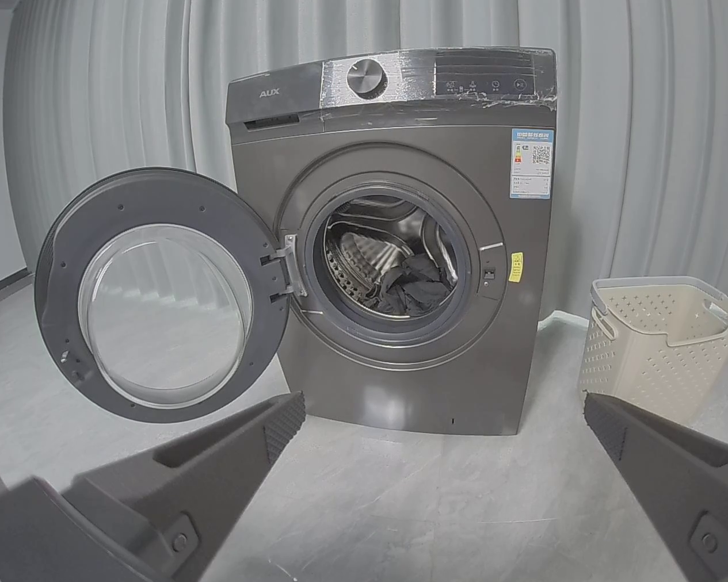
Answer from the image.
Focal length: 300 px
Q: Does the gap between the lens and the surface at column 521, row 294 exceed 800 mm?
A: No
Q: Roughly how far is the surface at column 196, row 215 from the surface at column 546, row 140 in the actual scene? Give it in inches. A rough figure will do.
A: Somewhere around 22 in.
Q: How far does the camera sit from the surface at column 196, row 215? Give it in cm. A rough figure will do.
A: The surface at column 196, row 215 sits about 46 cm away.
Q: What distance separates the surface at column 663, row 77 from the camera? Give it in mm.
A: Looks like 501 mm.
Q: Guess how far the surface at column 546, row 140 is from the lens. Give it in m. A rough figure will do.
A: It's 0.36 m away.
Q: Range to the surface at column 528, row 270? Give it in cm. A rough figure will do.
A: 46 cm or so.
